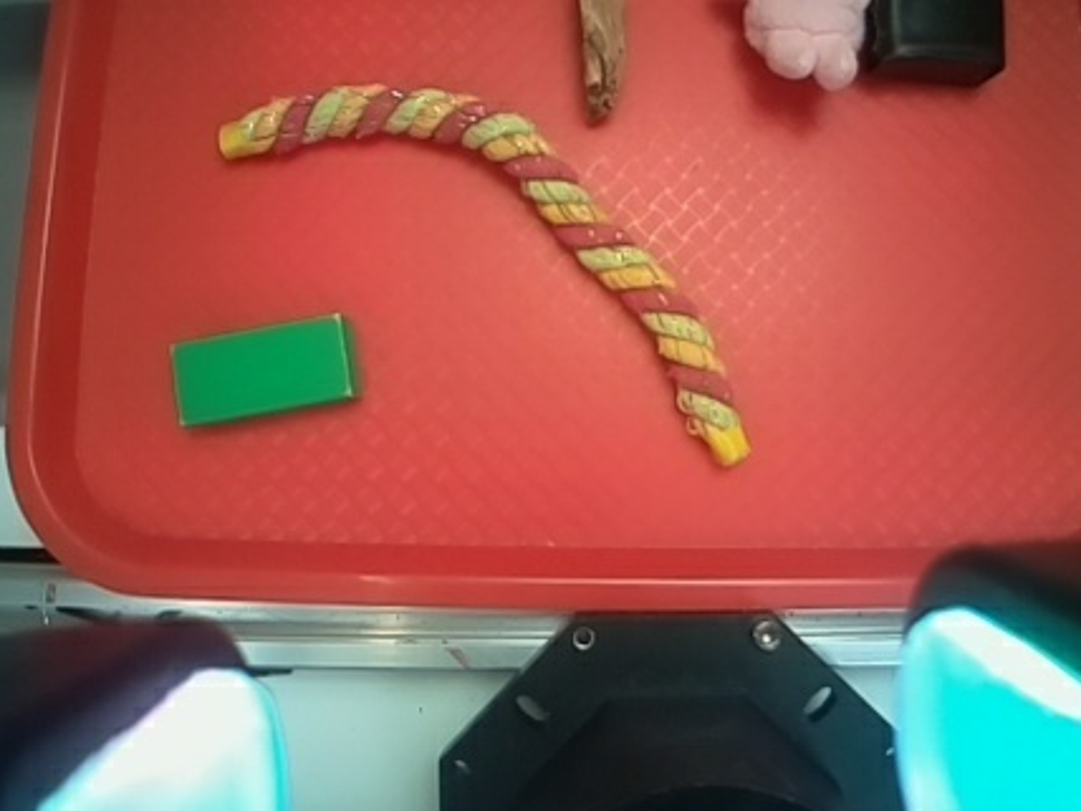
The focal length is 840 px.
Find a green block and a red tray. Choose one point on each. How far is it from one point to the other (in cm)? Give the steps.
Green block: pixel (266, 370), depth ≈ 27.3 cm
Red tray: pixel (589, 524), depth ≈ 27.9 cm
Difference in the image plane ≈ 11.8 cm
Depth difference = 27.9 - 27.3 = 0.6 cm
Straight-line distance = √(difference in the image plane² + depth difference²) = √(11.8² + 0.6²) = 11.8 cm
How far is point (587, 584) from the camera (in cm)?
26.4
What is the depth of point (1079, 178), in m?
0.291
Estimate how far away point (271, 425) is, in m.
0.284
